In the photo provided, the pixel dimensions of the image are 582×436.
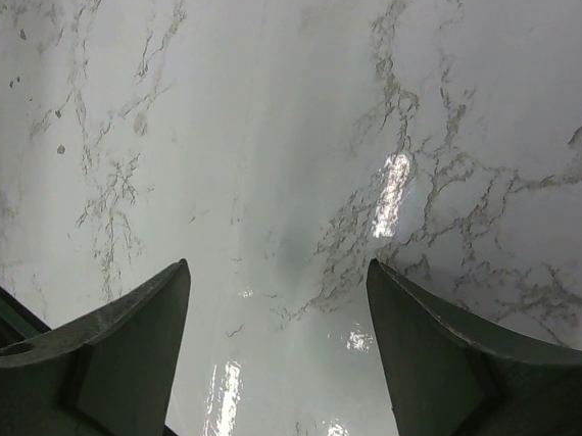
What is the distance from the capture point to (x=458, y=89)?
0.438 feet

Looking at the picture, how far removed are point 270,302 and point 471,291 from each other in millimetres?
86

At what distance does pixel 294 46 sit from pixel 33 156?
0.24m

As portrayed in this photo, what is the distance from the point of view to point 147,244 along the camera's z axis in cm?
23.1

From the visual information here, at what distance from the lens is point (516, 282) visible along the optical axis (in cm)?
12.8

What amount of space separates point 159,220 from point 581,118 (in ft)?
0.63

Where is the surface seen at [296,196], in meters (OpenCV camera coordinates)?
(0.002, -0.009, 0.172)

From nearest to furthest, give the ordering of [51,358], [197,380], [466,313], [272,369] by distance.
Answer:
[51,358]
[466,313]
[272,369]
[197,380]

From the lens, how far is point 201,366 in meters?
0.21

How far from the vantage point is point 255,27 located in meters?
0.18

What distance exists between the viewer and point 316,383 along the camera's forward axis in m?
0.17

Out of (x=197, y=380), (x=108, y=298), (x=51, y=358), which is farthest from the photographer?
(x=108, y=298)

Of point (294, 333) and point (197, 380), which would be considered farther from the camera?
point (197, 380)

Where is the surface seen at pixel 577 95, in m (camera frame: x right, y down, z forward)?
(0.083, -0.036, 0.116)

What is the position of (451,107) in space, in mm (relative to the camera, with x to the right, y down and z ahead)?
(54, -37, 135)

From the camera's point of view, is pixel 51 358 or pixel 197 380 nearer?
pixel 51 358

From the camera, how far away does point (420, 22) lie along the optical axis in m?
0.14

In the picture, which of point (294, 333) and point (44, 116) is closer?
point (294, 333)

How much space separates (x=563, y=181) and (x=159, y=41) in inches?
7.84

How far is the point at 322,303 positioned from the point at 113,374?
0.10 m

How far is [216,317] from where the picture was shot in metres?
0.20

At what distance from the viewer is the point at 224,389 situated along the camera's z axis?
203mm

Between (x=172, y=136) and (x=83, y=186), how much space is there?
0.10m
